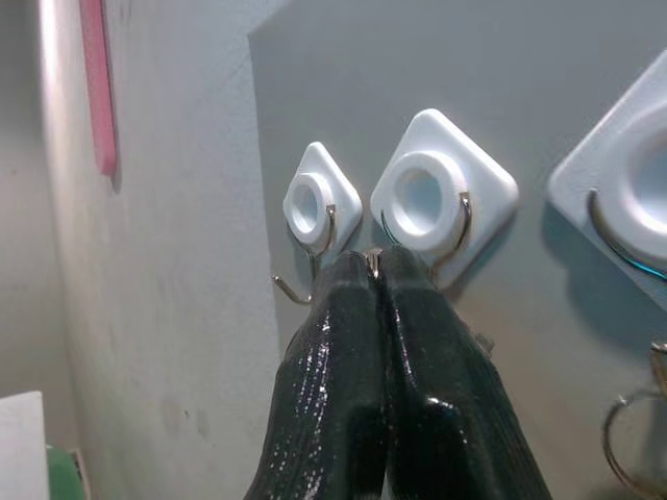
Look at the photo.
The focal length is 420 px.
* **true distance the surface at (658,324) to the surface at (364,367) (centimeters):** 6.6
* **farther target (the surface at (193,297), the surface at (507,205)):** surface at (193,297)
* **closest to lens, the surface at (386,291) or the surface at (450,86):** surface at (386,291)
